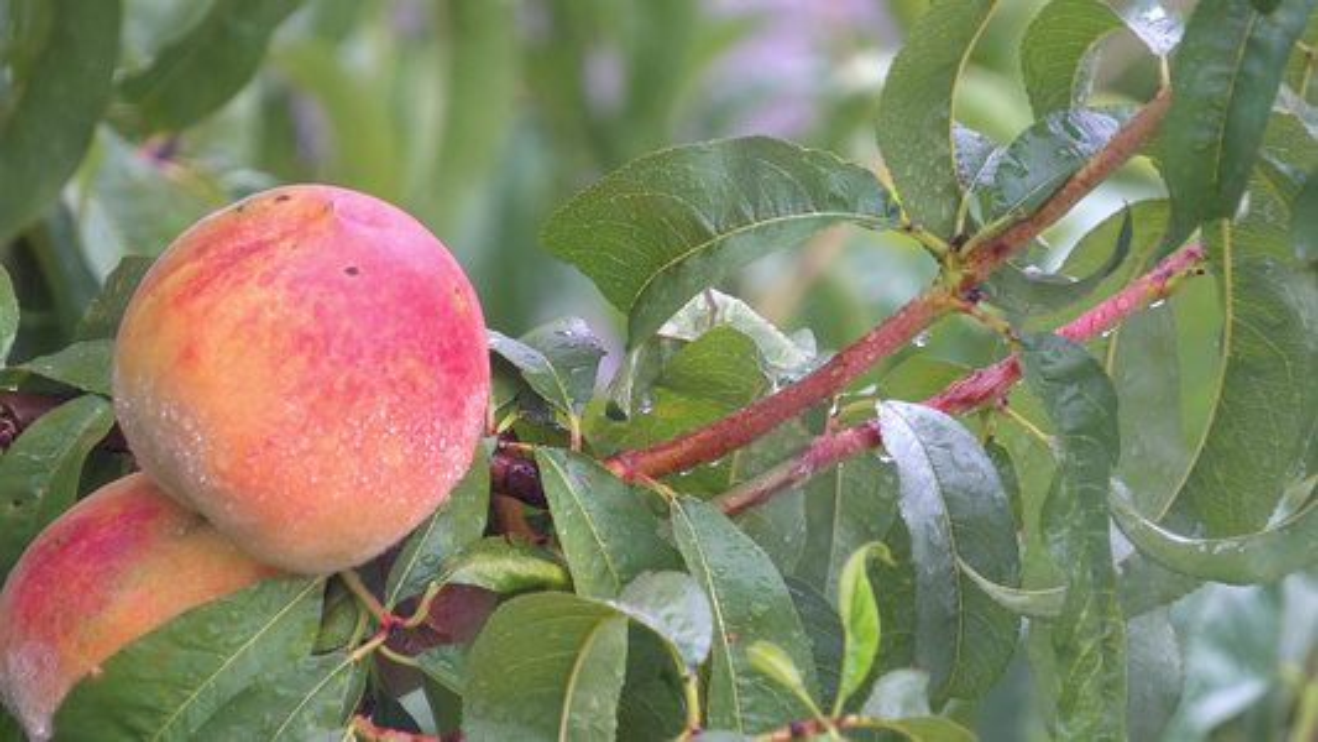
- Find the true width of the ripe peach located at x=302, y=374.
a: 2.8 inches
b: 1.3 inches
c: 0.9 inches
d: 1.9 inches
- a
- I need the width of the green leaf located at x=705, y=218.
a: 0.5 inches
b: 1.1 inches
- b
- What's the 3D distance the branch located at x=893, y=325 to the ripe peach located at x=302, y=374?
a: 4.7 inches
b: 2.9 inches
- a
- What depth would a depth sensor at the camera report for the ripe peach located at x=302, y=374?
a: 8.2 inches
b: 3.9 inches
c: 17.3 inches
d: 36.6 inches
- c
